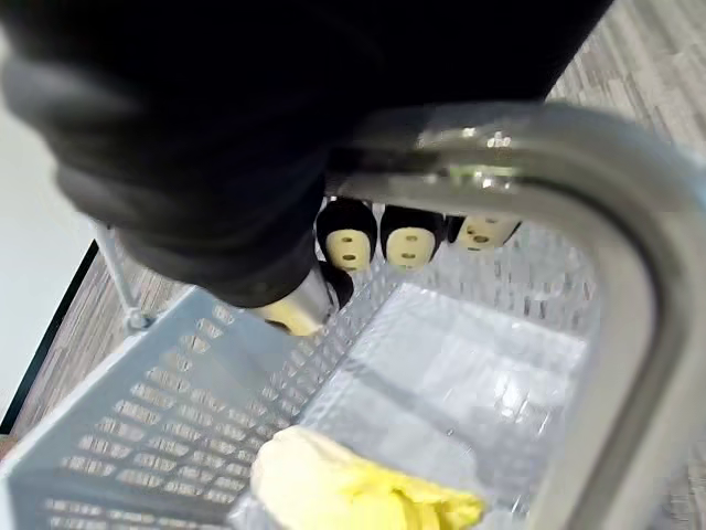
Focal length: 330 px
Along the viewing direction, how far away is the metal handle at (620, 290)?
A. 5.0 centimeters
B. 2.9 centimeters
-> A.
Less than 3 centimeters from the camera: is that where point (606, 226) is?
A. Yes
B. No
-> B.
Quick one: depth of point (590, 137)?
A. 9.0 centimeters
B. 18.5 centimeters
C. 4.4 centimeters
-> C.
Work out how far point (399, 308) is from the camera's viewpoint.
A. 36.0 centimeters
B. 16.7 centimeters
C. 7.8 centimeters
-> A.
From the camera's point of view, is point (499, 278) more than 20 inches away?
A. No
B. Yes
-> A.
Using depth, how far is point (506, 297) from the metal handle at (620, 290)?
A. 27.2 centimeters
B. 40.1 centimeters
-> A.
